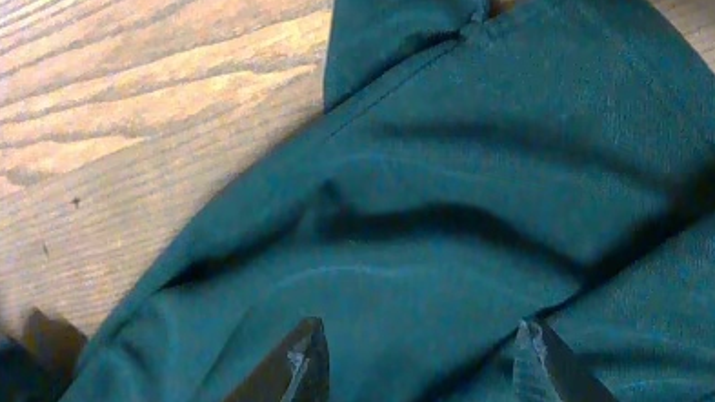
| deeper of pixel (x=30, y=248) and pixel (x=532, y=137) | pixel (x=30, y=248) |
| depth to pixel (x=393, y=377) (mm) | 252 |
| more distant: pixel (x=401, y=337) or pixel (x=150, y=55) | pixel (x=150, y=55) |
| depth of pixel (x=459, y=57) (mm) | 219 |
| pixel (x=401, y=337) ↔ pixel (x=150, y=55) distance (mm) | 179 |
